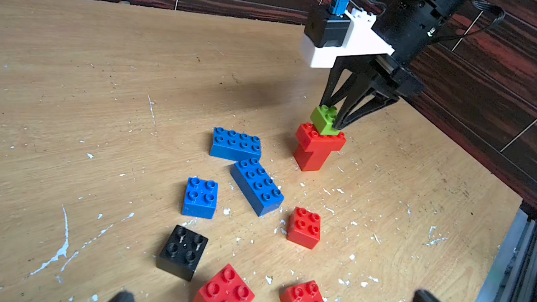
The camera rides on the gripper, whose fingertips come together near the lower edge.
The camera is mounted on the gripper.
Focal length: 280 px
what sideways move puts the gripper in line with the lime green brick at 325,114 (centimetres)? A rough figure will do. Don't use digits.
eight centimetres right
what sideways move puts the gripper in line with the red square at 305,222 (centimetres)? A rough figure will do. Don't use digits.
five centimetres right
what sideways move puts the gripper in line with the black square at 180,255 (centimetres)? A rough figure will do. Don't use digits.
seven centimetres left
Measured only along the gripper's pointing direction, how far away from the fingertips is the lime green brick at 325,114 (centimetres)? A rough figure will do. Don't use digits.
twenty-six centimetres
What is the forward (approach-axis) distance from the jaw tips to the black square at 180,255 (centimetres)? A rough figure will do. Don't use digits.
eleven centimetres
